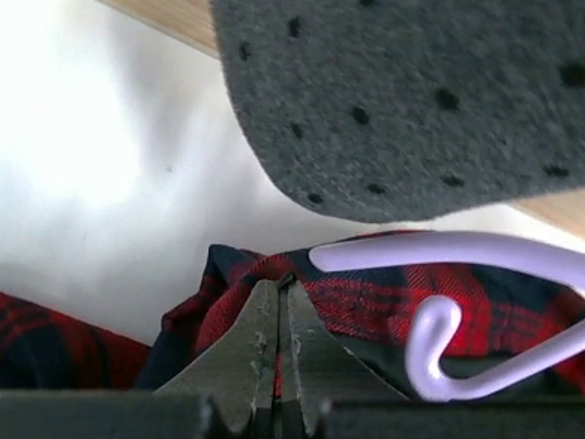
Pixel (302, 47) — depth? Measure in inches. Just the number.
4.4

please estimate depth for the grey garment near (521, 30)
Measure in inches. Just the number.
3.0

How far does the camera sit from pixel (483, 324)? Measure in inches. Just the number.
8.8

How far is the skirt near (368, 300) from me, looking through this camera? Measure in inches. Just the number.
7.7

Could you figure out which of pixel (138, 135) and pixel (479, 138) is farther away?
pixel (138, 135)

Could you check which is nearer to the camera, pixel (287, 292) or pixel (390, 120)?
pixel (390, 120)

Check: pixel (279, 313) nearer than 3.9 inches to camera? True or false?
False.

